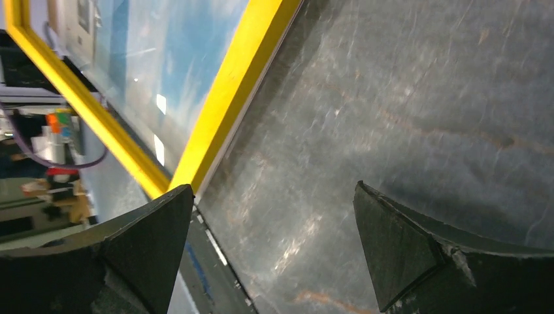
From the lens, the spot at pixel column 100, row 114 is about 0.322 metres away.
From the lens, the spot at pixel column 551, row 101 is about 0.101 metres away.
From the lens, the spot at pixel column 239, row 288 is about 0.277 metres away.
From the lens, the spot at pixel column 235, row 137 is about 0.248 metres away.
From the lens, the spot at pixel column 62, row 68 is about 0.343 metres away.
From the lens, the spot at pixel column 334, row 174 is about 0.176 metres away.
